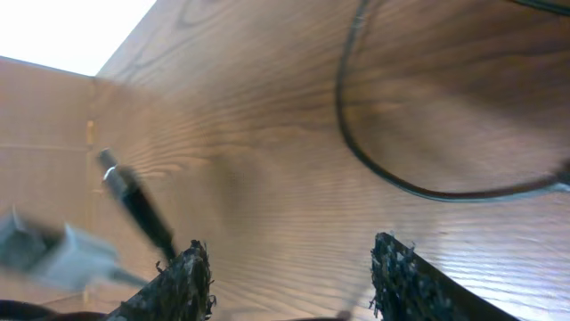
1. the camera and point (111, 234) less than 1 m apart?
yes
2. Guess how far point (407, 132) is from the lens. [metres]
~0.222 m
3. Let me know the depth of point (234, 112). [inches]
~14.5 in
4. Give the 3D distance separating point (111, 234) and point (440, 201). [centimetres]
~68.7 cm
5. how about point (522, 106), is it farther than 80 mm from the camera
yes
